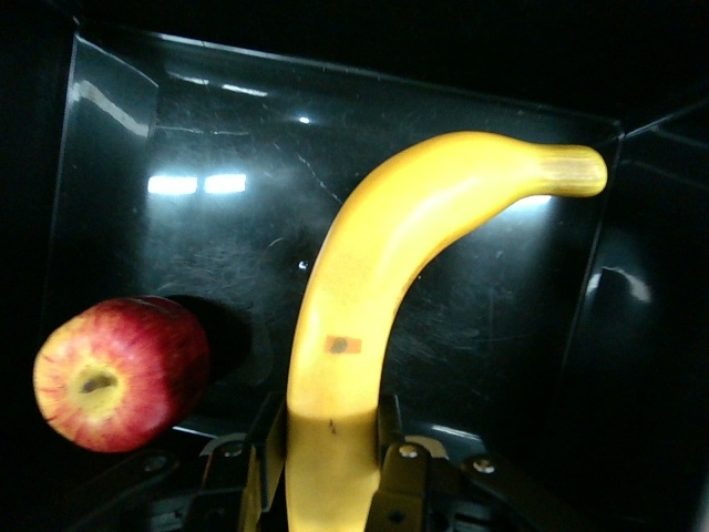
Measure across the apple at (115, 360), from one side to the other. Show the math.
Physical span ~ 6.3 cm
Edges: (83, 312), (162, 431)
Apparent span = sqrt((162 - 83)**2 + (431 - 312)**2) = 143 px
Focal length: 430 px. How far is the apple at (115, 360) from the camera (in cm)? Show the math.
Distance from the camera = focal length * physical span / apparent span = 430 * 6.3 / 143 = 18.9 cm
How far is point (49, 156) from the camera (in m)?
0.233
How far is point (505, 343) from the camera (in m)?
0.236
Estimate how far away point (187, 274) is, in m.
0.241
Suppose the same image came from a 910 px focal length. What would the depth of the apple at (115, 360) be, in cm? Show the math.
Distance from the camera = focal length * physical span / apparent span = 910 * 6.3 / 143 = 40.1 cm
